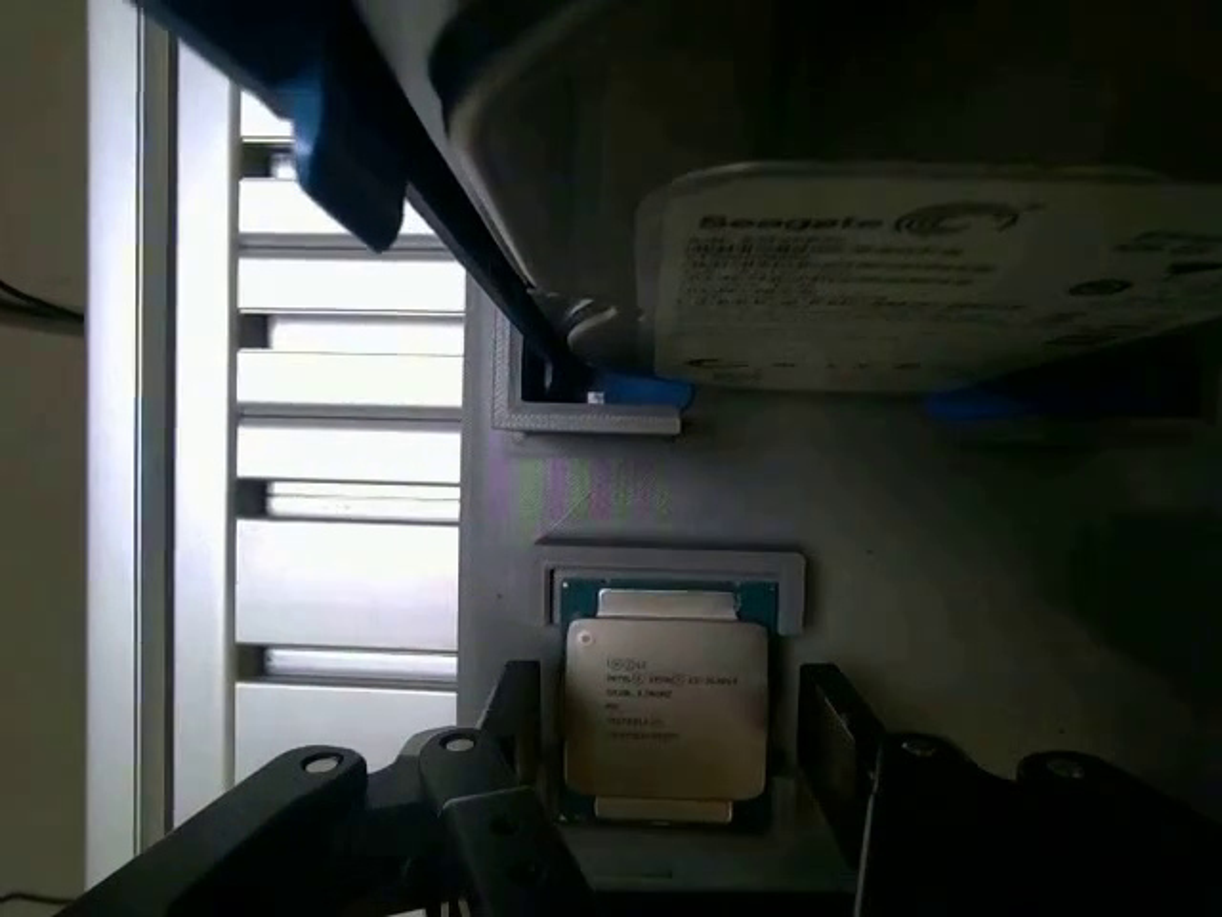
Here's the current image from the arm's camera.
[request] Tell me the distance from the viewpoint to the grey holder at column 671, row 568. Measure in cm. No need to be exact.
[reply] 15 centimeters
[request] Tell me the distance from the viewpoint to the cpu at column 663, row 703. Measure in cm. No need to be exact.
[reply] 15 centimeters
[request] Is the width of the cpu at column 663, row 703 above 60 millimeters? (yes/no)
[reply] No
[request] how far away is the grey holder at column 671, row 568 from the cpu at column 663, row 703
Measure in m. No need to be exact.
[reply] 0.03 meters
